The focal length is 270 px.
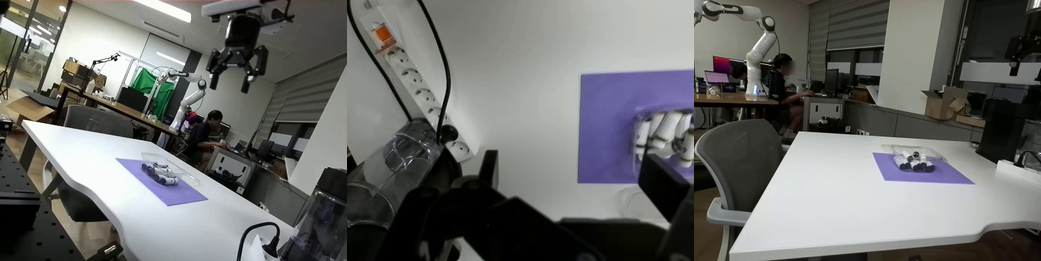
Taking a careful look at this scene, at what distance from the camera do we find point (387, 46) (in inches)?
18.72

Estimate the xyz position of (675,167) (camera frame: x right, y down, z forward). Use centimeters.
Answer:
(33.6, 8.0, 57.4)

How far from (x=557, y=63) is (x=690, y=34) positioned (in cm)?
22.8

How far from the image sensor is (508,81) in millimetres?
522

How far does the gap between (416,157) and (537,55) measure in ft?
0.979

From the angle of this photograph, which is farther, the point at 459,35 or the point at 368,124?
the point at 368,124

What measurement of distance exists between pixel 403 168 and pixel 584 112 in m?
0.361

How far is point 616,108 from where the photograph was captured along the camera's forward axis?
1.726 ft

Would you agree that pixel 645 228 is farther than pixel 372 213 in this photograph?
No

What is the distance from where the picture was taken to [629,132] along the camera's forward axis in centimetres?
54.7

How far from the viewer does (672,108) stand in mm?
515

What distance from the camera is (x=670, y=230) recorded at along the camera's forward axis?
80mm

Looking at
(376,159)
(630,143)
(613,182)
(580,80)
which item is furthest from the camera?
(613,182)

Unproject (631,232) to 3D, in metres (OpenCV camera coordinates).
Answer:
(0.038, 0.035, 0.091)

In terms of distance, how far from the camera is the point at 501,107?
54.8 cm

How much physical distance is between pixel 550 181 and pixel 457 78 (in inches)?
12.18

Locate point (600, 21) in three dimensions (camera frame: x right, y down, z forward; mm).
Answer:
(138, -187, 459)

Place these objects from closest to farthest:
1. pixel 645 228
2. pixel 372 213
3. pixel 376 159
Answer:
pixel 645 228 < pixel 372 213 < pixel 376 159

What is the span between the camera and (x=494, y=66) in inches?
20.10

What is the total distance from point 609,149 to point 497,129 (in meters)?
0.243

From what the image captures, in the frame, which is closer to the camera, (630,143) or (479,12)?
(479,12)

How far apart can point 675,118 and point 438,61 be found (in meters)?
0.460

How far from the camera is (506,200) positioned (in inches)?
3.86
